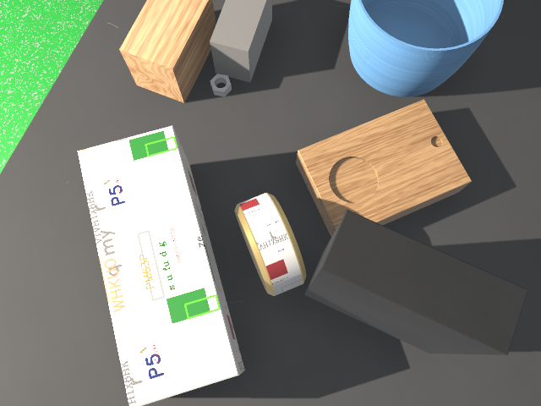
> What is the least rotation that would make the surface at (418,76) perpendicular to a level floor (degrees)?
~4 deg.
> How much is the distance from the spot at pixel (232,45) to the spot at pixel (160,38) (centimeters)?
~6.8 centimeters.
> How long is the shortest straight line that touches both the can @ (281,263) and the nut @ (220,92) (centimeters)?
~13.1 centimeters.
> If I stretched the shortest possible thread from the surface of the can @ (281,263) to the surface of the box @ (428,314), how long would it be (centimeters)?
~0.5 centimeters.
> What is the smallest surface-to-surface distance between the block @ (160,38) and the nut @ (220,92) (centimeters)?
~1.8 centimeters.
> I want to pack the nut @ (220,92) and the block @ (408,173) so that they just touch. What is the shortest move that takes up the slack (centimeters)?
~10.4 centimeters.
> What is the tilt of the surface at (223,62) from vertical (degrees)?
~0 deg.
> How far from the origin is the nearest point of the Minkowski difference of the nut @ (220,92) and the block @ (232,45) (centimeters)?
~0.4 centimeters.
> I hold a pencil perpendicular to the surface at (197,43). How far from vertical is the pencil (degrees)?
~90 deg.
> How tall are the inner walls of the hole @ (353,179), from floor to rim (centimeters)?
~0.4 centimeters.
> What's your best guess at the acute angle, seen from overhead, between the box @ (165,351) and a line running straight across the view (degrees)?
~73 deg.
